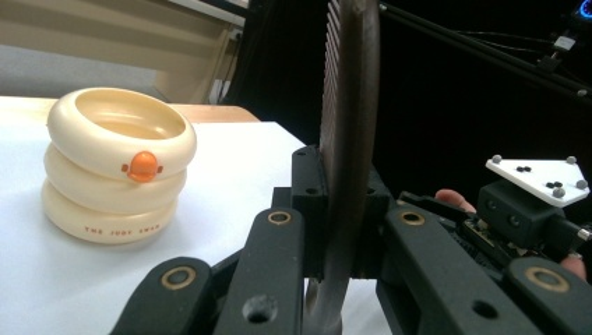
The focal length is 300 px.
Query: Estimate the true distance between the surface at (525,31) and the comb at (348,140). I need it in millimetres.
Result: 1179
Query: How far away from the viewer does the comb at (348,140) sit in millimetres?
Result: 70
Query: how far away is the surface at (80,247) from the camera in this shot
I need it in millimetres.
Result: 233
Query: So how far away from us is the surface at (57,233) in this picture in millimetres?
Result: 235
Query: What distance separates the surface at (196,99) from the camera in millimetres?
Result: 1890
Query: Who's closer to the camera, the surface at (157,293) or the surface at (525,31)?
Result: surface at (157,293)
